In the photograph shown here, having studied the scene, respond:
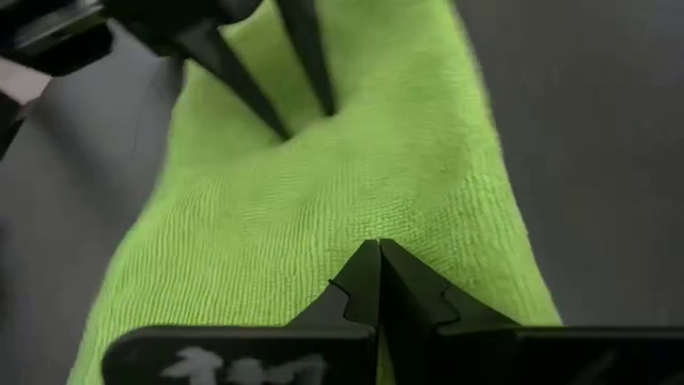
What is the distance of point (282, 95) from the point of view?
170 mm

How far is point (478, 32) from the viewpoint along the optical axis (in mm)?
159

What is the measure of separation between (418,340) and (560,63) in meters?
0.125

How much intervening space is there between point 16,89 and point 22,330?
26.8cm

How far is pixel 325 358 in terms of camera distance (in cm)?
3.5

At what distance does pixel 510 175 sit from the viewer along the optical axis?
0.116m

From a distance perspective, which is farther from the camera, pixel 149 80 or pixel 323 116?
pixel 149 80

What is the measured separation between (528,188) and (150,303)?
13.8cm

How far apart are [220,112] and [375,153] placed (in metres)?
0.088

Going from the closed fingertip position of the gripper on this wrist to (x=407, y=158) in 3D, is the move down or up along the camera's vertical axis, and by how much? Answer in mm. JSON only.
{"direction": "up", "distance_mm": 32}

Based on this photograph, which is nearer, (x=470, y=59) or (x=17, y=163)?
(x=470, y=59)

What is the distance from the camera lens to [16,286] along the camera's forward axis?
0.563 feet

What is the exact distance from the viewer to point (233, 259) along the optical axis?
0.437 feet

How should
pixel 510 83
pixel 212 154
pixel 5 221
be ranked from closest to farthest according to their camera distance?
pixel 510 83 < pixel 212 154 < pixel 5 221

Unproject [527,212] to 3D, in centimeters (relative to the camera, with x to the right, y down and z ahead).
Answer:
(5.7, 0.5, 10.8)

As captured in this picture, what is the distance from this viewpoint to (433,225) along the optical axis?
0.367ft

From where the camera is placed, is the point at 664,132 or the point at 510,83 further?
the point at 510,83

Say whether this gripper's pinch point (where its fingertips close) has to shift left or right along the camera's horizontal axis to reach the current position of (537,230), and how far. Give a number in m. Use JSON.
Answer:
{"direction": "right", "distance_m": 0.048}

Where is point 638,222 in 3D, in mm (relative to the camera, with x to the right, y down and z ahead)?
(82, 8, 95)

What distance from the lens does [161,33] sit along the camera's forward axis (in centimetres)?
13.8

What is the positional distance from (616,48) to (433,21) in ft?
0.232

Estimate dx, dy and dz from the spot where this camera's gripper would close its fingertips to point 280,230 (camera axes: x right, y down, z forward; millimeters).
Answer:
(-35, -5, 25)

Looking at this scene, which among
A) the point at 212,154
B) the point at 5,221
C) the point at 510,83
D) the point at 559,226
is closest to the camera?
the point at 559,226

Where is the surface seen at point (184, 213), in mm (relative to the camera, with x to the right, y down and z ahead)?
(-69, 8, 149)

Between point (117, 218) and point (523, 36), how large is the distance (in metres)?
0.209

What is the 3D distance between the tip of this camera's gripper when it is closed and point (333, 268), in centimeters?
1.7

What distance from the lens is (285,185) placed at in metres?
0.147
